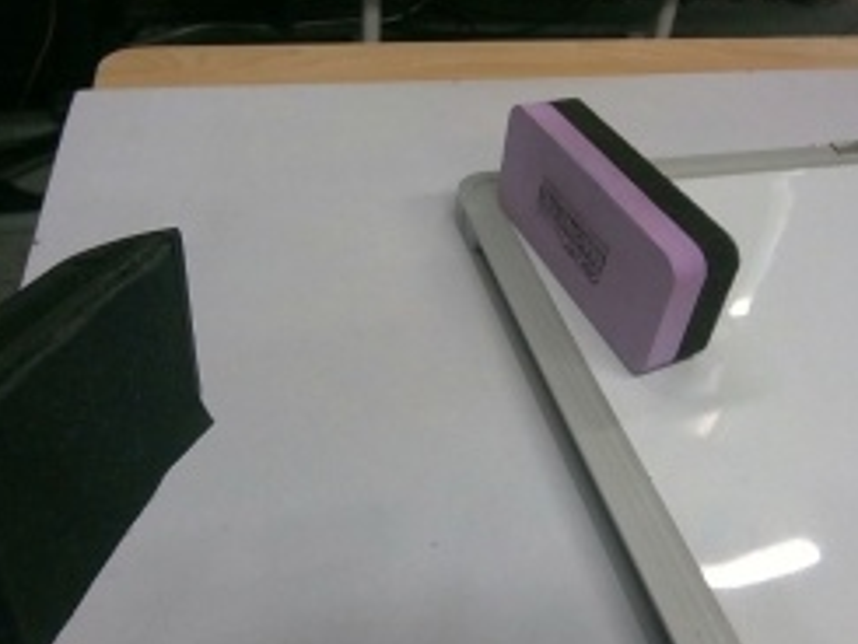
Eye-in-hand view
> The eraser seen at (639, 257) — how long is it? Roughly is fine. Say it as you would aloud.
one hundred nine millimetres
